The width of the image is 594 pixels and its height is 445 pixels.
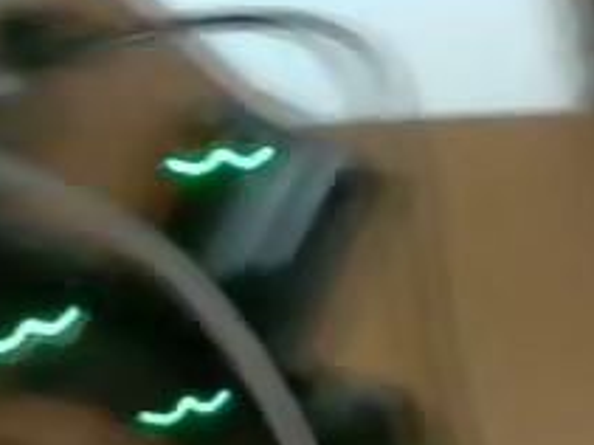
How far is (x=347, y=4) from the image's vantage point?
80.8 centimetres

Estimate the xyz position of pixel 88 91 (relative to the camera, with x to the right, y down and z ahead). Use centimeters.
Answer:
(-16.9, -10.7, 75.4)

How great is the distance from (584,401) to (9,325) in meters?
0.747

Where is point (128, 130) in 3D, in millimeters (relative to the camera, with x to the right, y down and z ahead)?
(-147, -80, 808)

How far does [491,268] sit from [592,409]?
180 mm

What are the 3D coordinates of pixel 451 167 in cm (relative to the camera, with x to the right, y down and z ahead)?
(17.7, -6.3, 103.7)

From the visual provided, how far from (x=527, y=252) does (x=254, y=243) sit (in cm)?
74.2

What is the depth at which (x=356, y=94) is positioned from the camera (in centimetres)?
102.1

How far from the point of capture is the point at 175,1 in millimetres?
840

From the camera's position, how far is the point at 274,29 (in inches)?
34.66

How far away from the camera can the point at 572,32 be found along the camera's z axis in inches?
32.69

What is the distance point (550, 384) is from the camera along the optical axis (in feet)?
3.078

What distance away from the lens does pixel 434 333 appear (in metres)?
0.997

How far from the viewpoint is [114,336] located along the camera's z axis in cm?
30.2

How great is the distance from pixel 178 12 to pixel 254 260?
0.629 m

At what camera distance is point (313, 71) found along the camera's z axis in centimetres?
97.2
